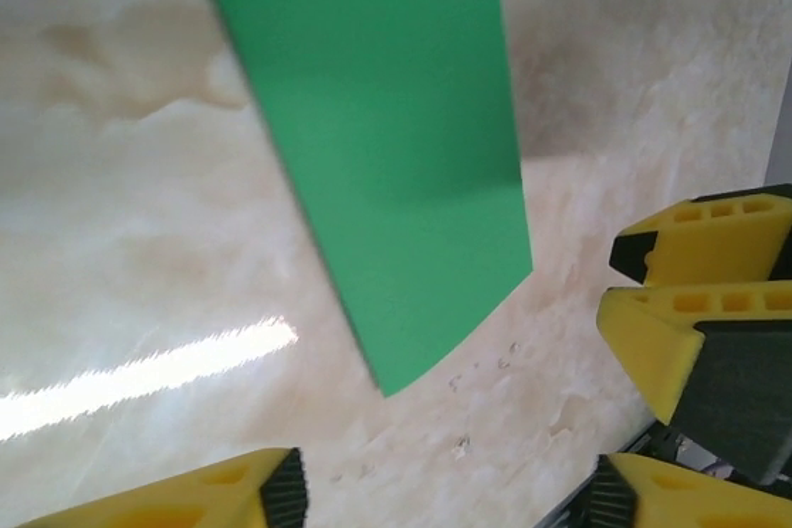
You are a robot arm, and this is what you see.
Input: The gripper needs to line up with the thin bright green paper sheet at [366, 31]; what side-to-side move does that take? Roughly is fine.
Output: 0.03 m to the left.
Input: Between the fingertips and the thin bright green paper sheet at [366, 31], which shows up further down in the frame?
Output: The fingertips.
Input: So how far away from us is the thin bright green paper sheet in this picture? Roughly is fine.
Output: 0.18 m.
